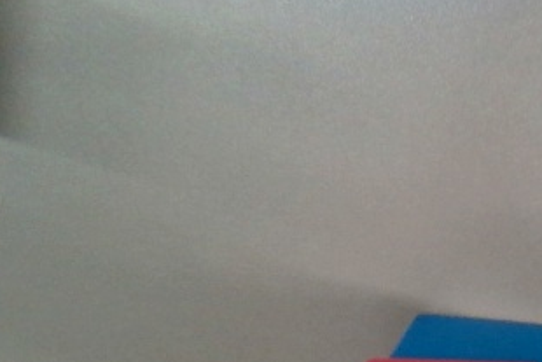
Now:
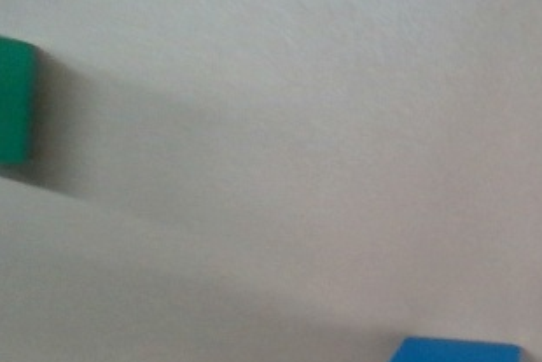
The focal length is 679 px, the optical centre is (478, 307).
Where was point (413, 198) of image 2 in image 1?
[427, 141]
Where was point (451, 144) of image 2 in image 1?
[476, 72]
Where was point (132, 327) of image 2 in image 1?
[88, 299]
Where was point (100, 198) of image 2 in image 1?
[42, 140]
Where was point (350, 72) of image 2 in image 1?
out of view
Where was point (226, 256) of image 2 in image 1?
[198, 212]
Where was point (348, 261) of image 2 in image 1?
[347, 220]
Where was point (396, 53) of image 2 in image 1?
out of view
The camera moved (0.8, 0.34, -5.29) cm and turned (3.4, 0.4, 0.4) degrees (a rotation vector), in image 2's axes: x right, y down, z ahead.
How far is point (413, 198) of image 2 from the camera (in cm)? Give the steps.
Match in image 1: (427, 141)
Lens distortion: small
Corrected for the turn = (427, 141) rotated by (-3.4, -0.4, -0.4) degrees = (422, 183)
Disparity in y = 183 − 198 = -15 px
Pixels from centre = 183 − 307 = -124 px
Depth = (focal length × move down − pixels from centre × move ahead) / disparity = (679 × 0.34 − (-124) × (-5.29)) / (-15) = (230.86 − 655.96) / (-15) = -425.1 / (-15) = 28.3 cm
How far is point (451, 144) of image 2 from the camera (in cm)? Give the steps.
Match in image 1: (476, 72)
Lens distortion: small
Corrected for the turn = (476, 72) rotated by (-3.4, -0.4, -0.4) degrees = (470, 116)
Disparity in y = 116 − 144 = -28 px
Pixels from centre = 116 − 307 = -191 px
Depth = (focal length × move down − pixels from centre × move ahead) / disparity = (679 × 0.34 − (-191) × (-5.29)) / (-28) = (230.86 − 1010.39) / (-28) = -779.53 / (-28) = 27.8 cm
